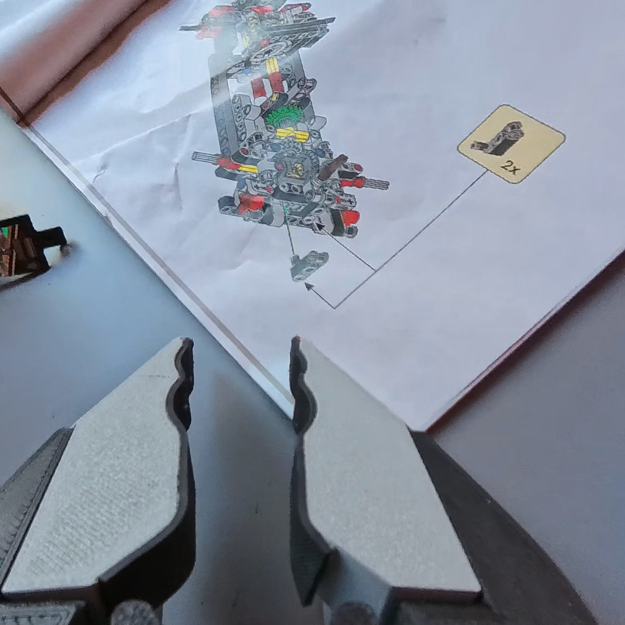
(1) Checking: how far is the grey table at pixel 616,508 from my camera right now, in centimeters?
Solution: approximately 12.8 cm
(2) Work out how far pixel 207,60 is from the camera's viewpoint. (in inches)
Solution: approximately 8.9 in
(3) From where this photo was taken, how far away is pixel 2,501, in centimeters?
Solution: approximately 6.3 cm
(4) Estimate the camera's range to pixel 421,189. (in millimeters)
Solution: approximately 179 mm
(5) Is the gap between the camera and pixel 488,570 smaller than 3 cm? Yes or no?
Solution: no
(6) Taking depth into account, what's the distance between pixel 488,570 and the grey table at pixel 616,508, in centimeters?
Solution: approximately 8.6 cm
